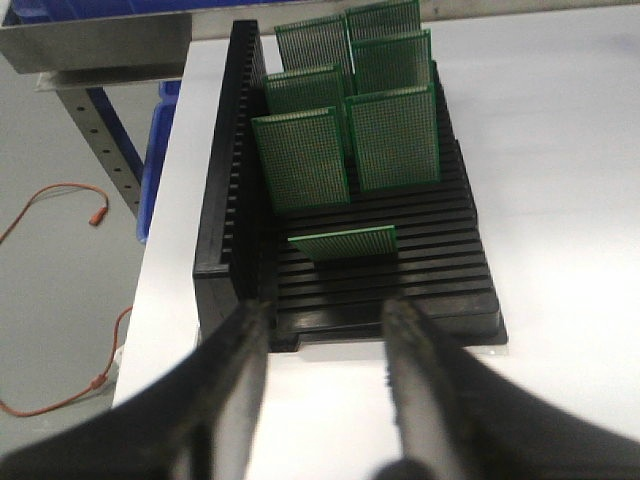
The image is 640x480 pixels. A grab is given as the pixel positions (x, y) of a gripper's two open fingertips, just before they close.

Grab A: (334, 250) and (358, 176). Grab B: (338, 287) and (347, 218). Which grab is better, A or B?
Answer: B

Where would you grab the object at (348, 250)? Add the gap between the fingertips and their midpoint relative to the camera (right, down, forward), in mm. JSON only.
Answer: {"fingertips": [[346, 229], [348, 275]], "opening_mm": 34, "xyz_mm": [16, 21, 302]}

